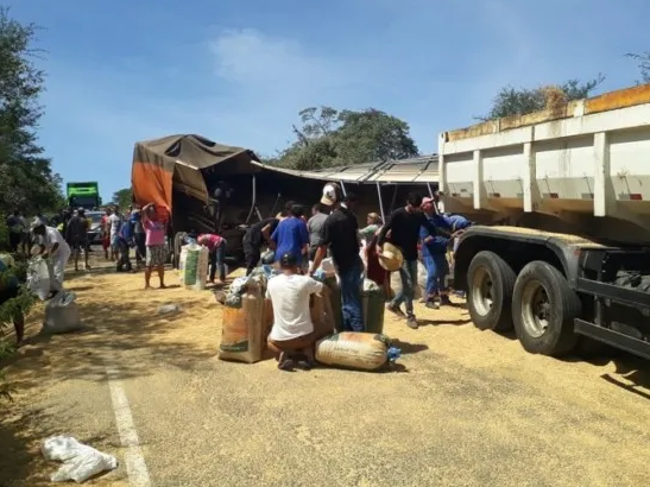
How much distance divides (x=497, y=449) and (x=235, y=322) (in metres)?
3.12

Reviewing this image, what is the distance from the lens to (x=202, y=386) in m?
5.91

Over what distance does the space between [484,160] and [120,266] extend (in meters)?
11.6

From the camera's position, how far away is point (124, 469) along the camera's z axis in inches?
162

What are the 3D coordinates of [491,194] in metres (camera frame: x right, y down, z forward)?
(2.05, -0.61, 8.08)

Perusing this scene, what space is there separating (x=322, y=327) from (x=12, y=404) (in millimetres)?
2884

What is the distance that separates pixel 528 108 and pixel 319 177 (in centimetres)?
1541

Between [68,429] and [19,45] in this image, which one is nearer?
[68,429]

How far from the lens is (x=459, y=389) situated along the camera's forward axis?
5.69 metres

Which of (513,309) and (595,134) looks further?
(513,309)

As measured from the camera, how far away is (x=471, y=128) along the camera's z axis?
327 inches

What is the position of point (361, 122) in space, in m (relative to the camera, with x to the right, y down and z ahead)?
(2.24, -7.33, 39.79)

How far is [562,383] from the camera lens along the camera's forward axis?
579 centimetres

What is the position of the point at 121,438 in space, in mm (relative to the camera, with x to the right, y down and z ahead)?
(-1442, 1387, 4664)

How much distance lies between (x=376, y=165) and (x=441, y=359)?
1045 cm

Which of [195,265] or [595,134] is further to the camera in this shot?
[195,265]

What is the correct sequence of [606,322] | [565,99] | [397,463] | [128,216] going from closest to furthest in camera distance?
1. [397,463]
2. [606,322]
3. [565,99]
4. [128,216]

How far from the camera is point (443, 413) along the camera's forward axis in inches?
197

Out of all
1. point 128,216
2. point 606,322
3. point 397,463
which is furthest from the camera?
point 128,216

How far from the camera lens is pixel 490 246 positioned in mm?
8327

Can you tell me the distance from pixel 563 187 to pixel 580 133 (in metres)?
0.61

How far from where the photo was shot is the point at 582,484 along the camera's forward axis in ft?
12.5

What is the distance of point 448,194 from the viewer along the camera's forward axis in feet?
30.6
